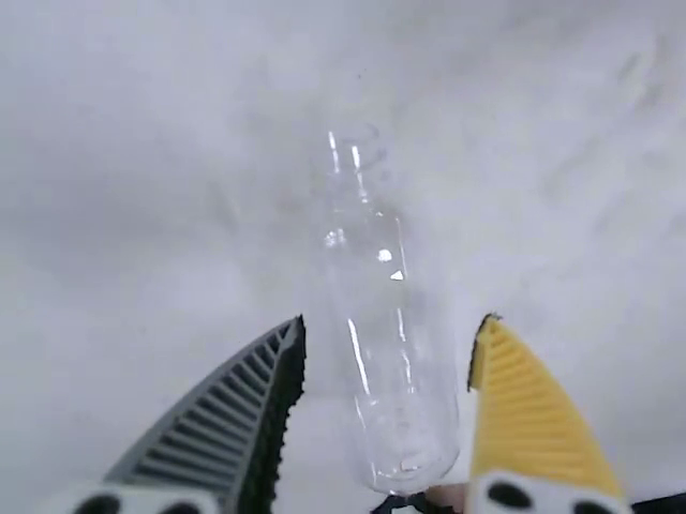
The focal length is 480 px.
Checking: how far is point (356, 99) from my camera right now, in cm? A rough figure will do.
14

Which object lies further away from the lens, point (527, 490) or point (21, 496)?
point (21, 496)

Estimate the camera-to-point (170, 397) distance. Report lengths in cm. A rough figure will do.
19

